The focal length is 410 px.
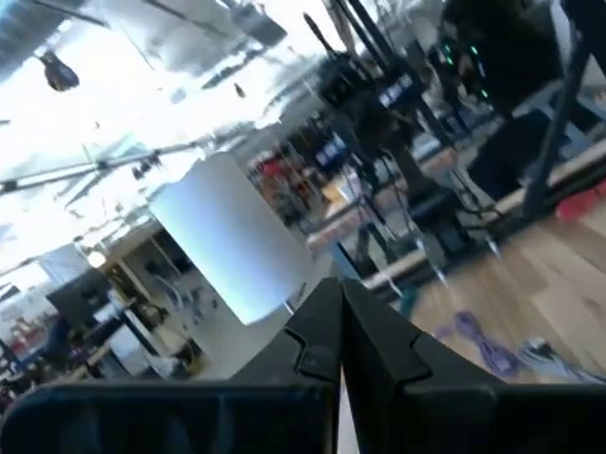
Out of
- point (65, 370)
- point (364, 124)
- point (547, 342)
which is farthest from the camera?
point (65, 370)

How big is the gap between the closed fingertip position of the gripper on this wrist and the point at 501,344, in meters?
0.49

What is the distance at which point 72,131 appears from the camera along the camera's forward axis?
461.7 cm

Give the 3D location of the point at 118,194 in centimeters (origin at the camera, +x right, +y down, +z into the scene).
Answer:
(-243.1, -42.2, 541.1)

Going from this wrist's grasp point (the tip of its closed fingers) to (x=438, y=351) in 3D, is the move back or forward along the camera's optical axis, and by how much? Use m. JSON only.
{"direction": "back", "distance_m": 0.043}

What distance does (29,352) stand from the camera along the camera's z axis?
3.87m

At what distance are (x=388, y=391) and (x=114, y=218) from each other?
19.340 feet

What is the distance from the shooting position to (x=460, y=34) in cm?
217.0

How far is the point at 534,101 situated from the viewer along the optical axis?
1985 millimetres

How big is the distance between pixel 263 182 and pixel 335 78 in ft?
17.26

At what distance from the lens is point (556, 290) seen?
1.777 ft

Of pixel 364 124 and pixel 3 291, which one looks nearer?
pixel 364 124

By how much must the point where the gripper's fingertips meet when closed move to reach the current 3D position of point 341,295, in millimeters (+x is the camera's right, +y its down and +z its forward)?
(-3, -5, -18)

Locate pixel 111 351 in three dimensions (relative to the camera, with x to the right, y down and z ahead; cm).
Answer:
(-187.4, 122.1, 400.9)

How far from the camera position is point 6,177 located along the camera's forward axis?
4.46 meters

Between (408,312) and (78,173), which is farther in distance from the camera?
(78,173)

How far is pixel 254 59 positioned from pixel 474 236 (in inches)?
197.28

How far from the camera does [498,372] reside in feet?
1.58

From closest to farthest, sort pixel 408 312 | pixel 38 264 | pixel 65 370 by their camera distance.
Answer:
pixel 408 312 < pixel 65 370 < pixel 38 264

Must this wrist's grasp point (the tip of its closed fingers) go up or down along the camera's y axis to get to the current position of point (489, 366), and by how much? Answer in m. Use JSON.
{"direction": "down", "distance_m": 0.154}

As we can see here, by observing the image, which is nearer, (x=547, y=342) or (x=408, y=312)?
(x=547, y=342)

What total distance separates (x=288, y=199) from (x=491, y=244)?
5.13 metres

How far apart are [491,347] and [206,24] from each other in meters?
5.02

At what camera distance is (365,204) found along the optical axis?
1933 mm

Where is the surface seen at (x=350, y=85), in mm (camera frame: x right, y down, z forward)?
(67, -200, 578)

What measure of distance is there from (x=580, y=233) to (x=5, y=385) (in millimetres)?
4620

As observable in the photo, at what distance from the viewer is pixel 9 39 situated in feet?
9.17
